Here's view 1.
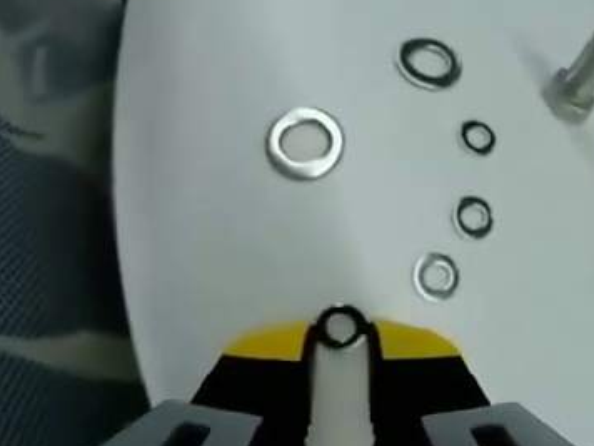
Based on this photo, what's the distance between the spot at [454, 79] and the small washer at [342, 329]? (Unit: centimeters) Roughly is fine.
14 centimeters

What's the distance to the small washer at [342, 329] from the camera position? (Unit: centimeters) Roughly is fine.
13 centimeters

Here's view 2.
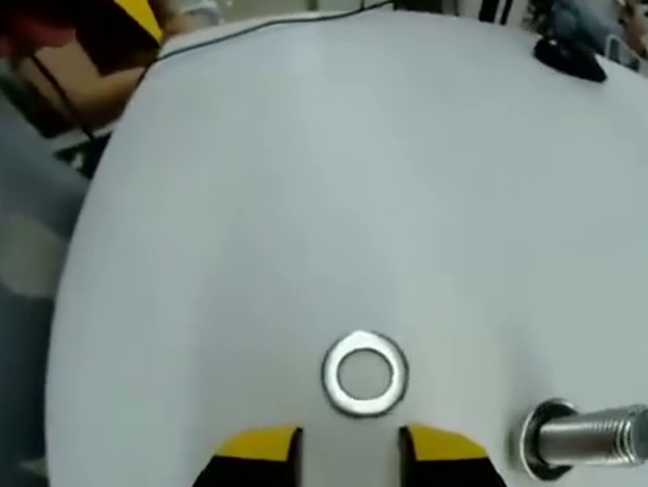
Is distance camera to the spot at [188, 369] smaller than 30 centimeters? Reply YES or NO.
YES

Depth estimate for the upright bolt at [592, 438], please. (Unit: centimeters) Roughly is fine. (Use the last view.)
7 centimeters

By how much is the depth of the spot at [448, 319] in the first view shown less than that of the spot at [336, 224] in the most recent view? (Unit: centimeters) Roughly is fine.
4 centimeters

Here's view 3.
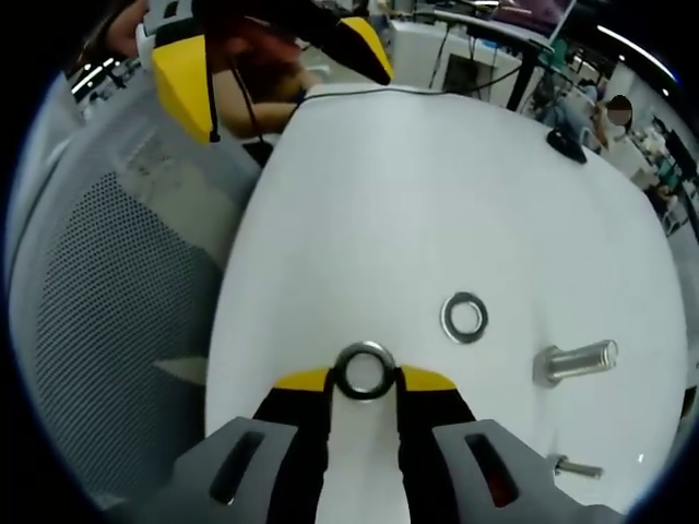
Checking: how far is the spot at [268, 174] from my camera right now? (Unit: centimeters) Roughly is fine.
21 centimeters

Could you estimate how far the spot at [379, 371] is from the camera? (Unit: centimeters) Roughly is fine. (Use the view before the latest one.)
13 centimeters

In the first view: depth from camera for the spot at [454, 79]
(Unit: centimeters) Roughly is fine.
16 centimeters

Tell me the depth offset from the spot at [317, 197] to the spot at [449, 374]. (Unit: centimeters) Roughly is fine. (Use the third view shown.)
-6 centimeters

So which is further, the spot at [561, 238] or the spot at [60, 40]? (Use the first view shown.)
The spot at [60, 40]

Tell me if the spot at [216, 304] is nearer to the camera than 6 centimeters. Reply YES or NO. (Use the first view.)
NO

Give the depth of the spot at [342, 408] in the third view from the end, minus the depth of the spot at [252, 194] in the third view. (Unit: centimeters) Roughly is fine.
-7 centimeters

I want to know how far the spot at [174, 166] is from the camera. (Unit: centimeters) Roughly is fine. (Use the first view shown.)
16 centimeters

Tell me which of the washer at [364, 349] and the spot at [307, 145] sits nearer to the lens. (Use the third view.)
The washer at [364, 349]

